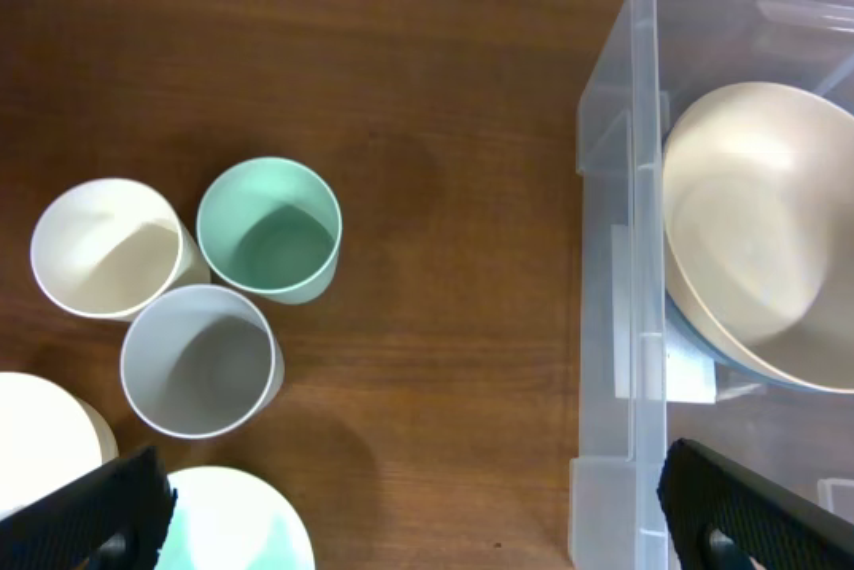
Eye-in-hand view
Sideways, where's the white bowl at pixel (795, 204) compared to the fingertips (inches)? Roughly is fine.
11 to the right
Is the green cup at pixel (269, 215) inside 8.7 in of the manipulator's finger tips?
No
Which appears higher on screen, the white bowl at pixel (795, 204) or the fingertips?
The white bowl at pixel (795, 204)
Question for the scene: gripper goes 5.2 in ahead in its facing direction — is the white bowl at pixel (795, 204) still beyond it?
Yes
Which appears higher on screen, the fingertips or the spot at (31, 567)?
The fingertips
